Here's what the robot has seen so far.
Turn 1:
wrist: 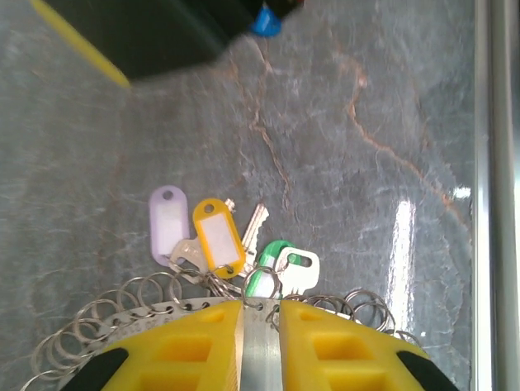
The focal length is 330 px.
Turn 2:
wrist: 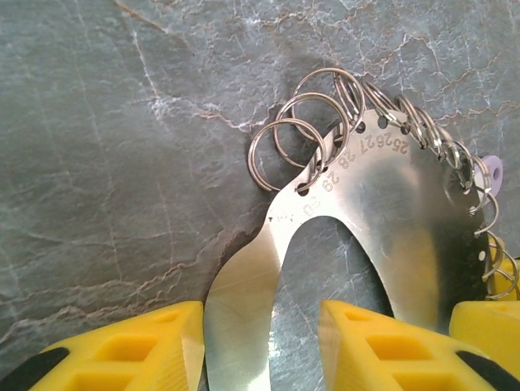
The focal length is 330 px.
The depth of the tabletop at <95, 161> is 80 millimeters.
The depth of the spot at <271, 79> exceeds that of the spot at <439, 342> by 35 millimeters.
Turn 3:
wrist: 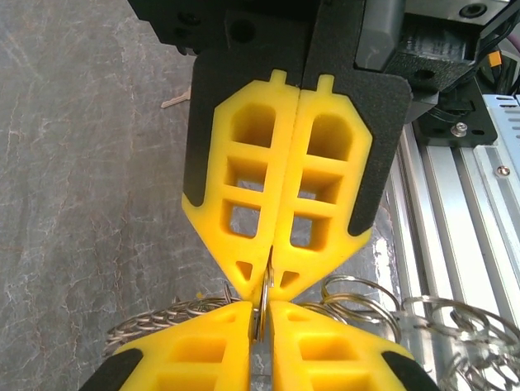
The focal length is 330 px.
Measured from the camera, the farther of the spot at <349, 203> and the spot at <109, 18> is the spot at <109, 18>.
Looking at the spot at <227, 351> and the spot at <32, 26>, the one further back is the spot at <32, 26>.
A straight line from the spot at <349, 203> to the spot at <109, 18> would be 473 millimeters long.
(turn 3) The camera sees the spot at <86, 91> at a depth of 349 millimeters.
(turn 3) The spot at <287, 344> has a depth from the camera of 67 millimeters.
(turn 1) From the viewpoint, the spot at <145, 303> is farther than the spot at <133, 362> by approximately 119 millimeters.
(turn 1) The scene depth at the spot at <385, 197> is 198 millimeters.
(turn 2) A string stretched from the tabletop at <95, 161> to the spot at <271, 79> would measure 57 millimeters.
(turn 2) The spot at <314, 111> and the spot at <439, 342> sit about 76 millimeters from each other.
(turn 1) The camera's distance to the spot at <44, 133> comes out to 214 millimeters.
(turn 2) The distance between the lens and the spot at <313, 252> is 112 millimeters.
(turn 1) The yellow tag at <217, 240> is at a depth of 186 millimeters.
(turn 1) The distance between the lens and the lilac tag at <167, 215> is 194 millimeters.
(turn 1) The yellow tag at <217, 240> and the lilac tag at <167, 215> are 35 millimeters apart.
